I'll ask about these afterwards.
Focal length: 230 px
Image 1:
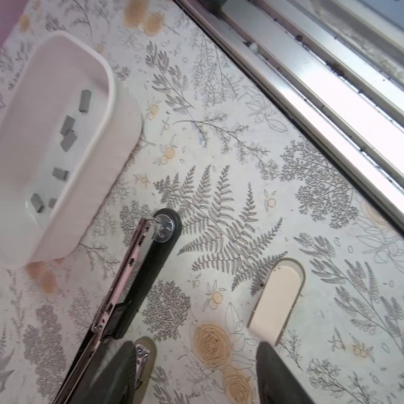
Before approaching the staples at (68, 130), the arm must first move 18.0 cm left and 4.5 cm up.
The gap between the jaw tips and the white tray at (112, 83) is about 22.8 cm.
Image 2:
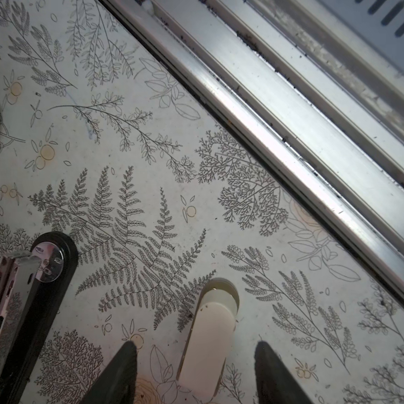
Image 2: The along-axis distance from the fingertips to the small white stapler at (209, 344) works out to 2.6 cm.
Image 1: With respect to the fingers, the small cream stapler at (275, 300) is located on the right.
